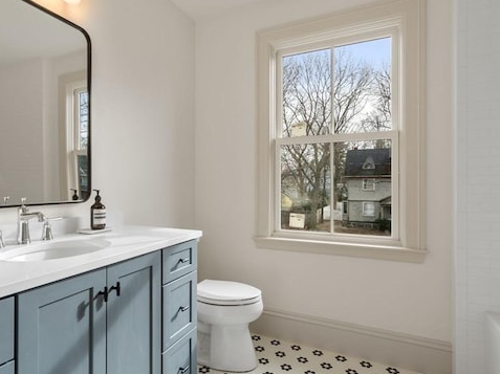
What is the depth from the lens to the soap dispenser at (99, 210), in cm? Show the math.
Edges: (98, 190), (98, 230)
Physical size across the view: about 21.5 cm
Apparent size = 230 - 190 = 40 px
Focal length: about 330 px
Distance = focal length * physical size / apparent size = 330 * 21.5 / 40 = 177.4 cm
